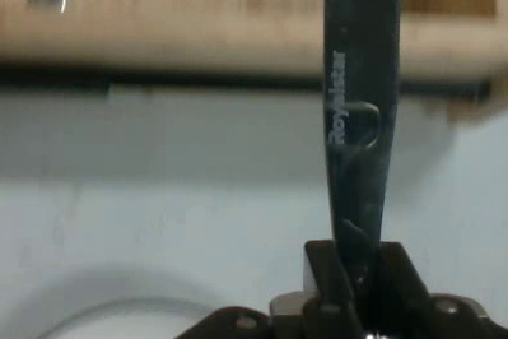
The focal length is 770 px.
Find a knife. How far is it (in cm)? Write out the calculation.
Location: (360, 56)
Edge pixels: (325, 65), (399, 65)
Apparent size = 399 - 325 = 74 px
Actual size: about 1.6 cm
Depth = focal length * actual size / apparent size = 770 * 1.6 / 74 = 16.6 cm
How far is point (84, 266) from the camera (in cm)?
41.1
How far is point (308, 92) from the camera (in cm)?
39.8
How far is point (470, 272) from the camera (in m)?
0.425
